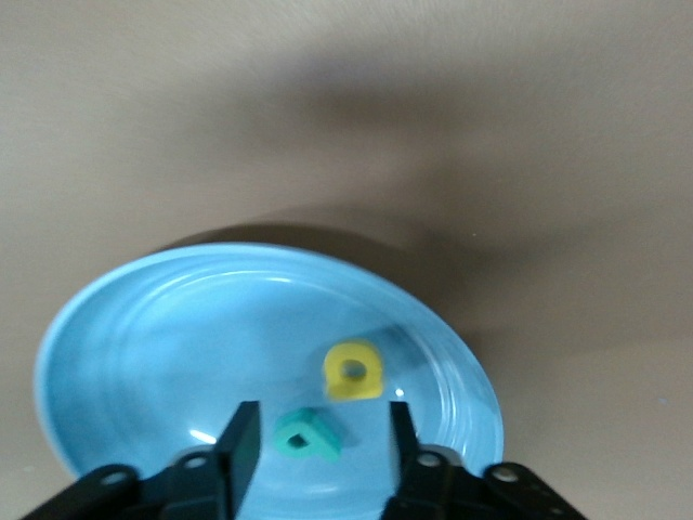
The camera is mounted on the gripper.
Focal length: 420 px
> Work out how far the blue plate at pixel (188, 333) is from the camera's viewpoint. Reply in plain English.
Roughly 0.181 m from the viewpoint.
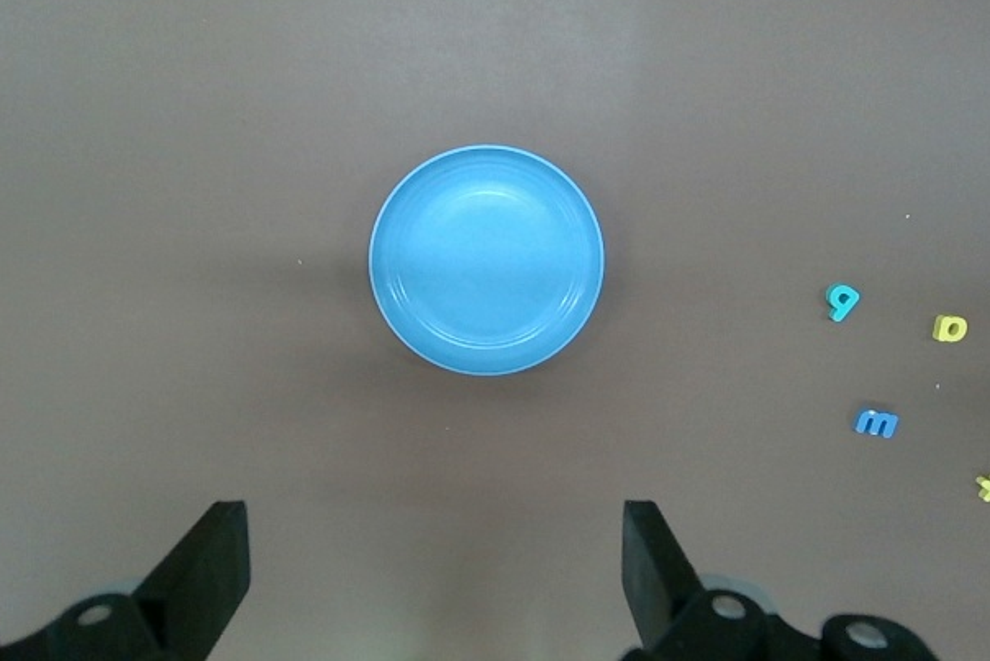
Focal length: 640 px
> Work out how far the blue plate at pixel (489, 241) is from the camera's viewpoint. Reply in plain English.
Roughly 0.551 m from the viewpoint.
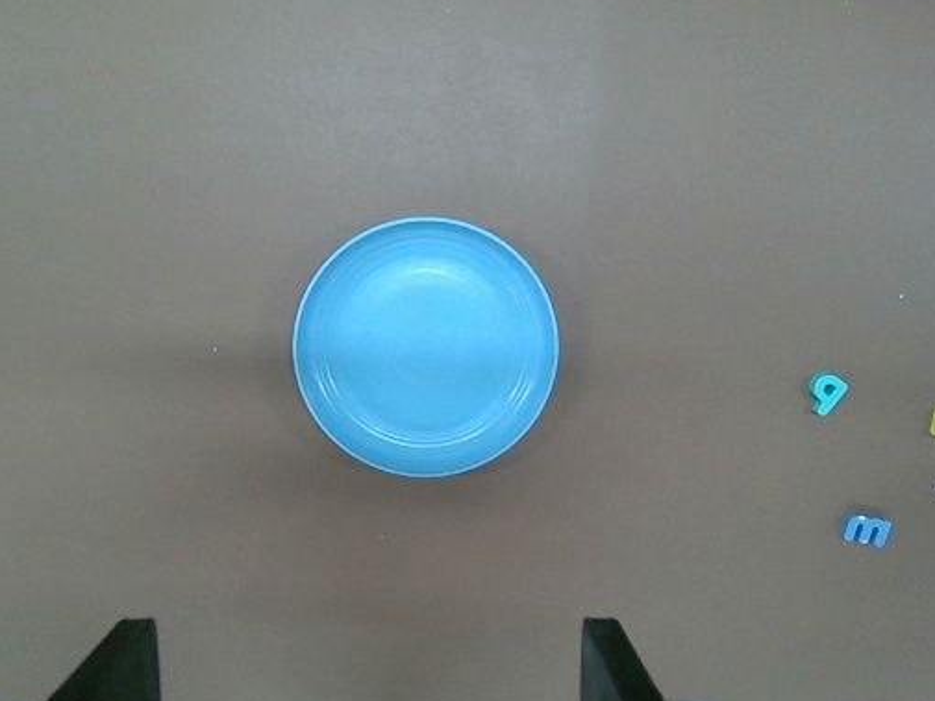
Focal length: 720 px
> Work out how far the blue plate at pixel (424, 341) is from the camera's viewpoint. Reply in plain English.
Roughly 0.553 m from the viewpoint.
